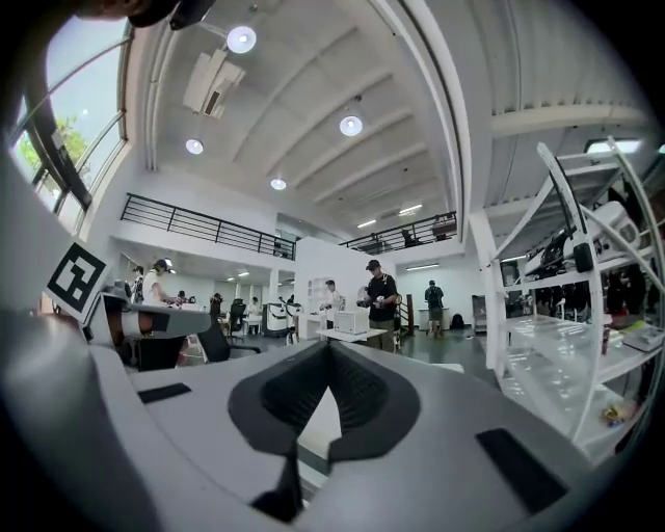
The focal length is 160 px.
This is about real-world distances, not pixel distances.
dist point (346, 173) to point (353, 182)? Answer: 42.3 centimetres.
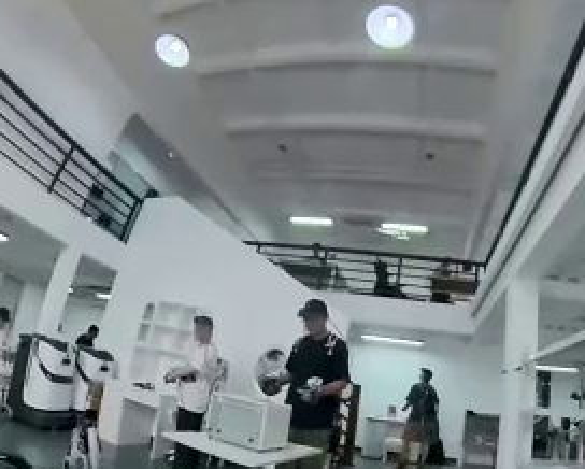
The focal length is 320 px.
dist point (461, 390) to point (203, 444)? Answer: 445.8 centimetres.
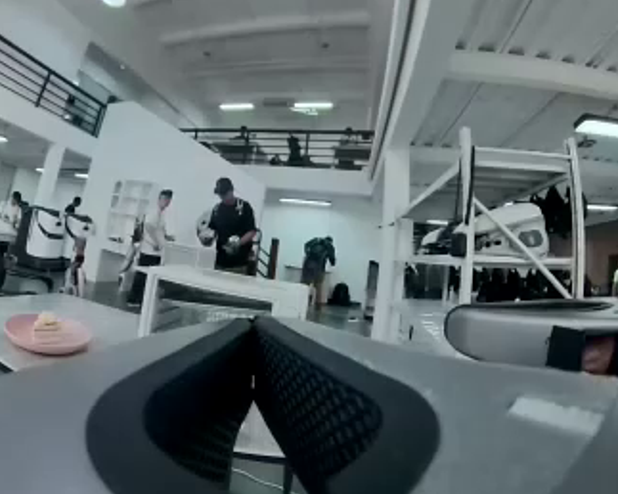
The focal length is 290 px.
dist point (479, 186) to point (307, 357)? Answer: 182.8 centimetres.
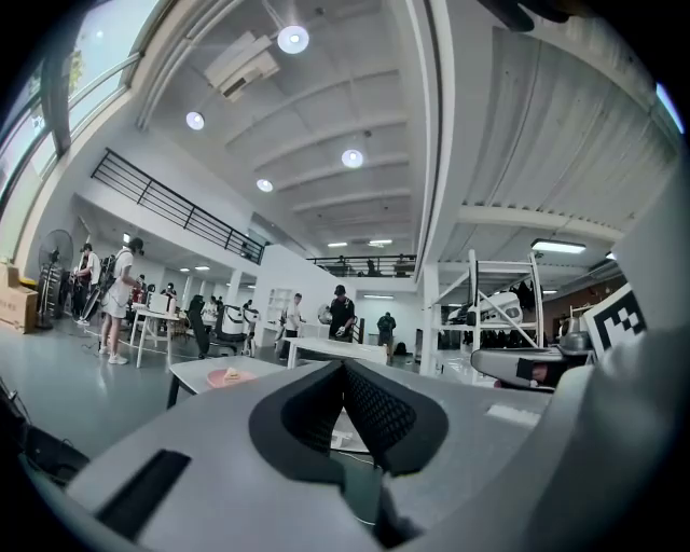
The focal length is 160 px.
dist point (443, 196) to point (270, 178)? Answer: 575.1 centimetres.
